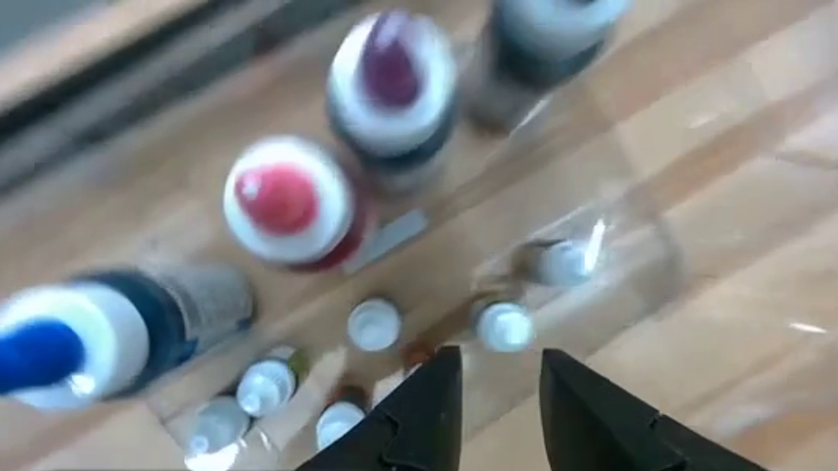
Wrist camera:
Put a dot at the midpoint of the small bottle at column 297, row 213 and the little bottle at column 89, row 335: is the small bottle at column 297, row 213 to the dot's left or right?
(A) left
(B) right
B
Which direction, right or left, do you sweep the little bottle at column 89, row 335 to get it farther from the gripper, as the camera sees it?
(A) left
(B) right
A
